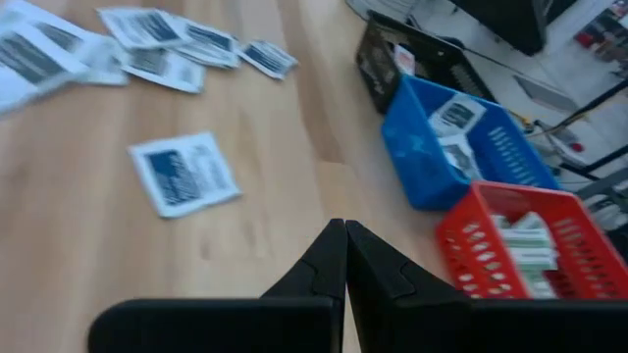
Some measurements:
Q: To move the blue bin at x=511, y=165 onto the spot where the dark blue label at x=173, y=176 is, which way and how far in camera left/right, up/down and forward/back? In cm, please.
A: 28.6 cm left; 1.2 cm down; 13.9 cm back.
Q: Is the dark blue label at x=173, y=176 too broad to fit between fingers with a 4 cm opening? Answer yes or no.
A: No.
